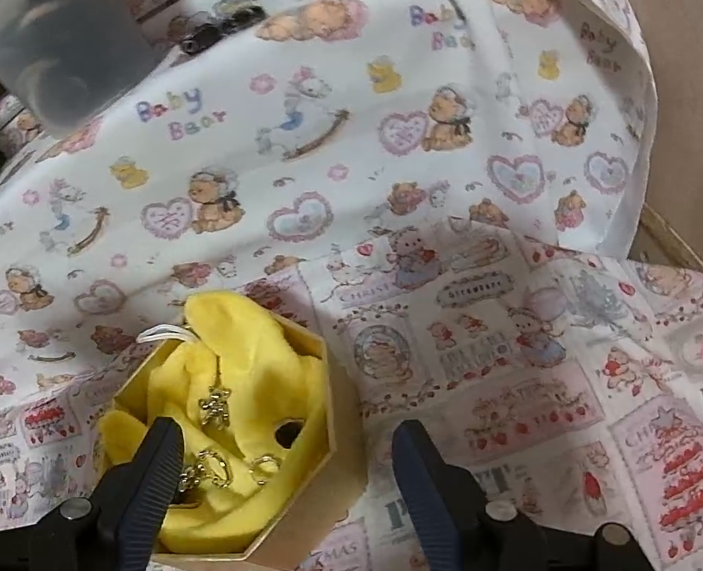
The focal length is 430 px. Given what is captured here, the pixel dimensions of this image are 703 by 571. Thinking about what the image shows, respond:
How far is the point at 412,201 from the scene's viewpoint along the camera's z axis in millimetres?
241

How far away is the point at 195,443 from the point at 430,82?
212 mm

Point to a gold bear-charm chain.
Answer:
[217, 405]

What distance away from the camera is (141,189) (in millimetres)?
191

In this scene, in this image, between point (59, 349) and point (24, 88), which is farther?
point (59, 349)

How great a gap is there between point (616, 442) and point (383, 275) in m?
0.152

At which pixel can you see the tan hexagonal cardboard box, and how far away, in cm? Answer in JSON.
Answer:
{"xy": [286, 518], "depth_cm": 12.7}

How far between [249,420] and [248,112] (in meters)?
0.143

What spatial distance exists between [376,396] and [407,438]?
0.089 metres

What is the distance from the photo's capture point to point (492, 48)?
170mm

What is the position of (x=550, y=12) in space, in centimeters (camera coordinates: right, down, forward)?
(11.1, -14.4, 17.3)

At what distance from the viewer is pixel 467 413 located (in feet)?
0.566

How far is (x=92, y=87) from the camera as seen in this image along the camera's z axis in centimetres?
16.8

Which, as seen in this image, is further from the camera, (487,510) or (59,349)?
(59,349)

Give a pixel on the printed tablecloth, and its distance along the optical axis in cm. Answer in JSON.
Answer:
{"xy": [597, 408], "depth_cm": 16.6}

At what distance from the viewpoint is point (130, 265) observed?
21.8 cm

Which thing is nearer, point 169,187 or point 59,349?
point 169,187

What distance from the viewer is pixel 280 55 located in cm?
16.6

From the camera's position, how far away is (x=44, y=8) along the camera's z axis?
0.129 metres

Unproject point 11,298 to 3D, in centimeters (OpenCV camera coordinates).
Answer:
(-21.2, 0.4, 20.4)
